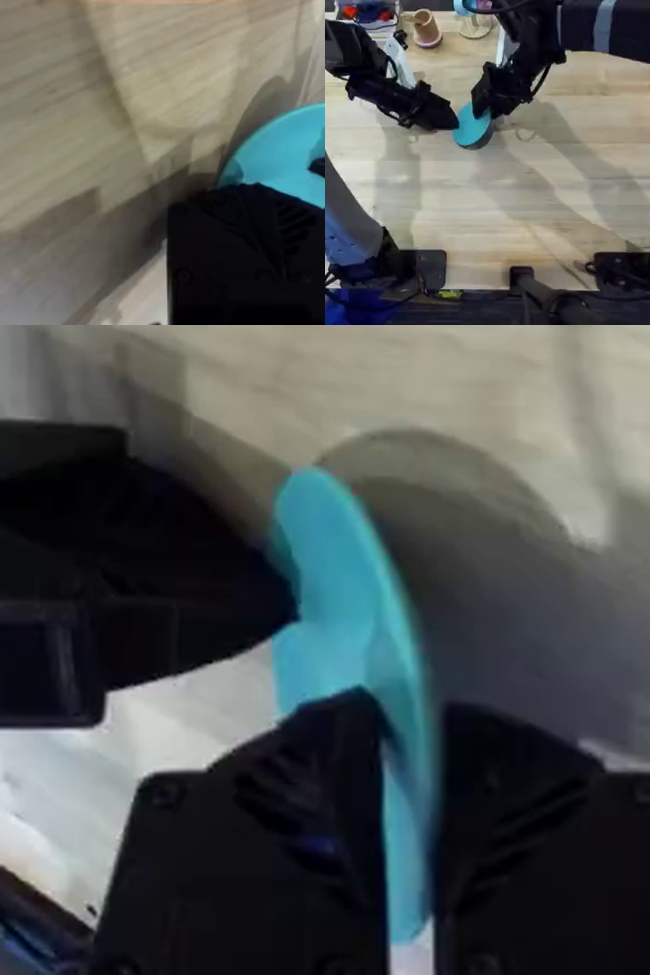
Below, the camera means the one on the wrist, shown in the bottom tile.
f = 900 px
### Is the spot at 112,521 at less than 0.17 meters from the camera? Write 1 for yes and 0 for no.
0

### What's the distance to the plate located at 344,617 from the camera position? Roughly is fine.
about 0.22 meters

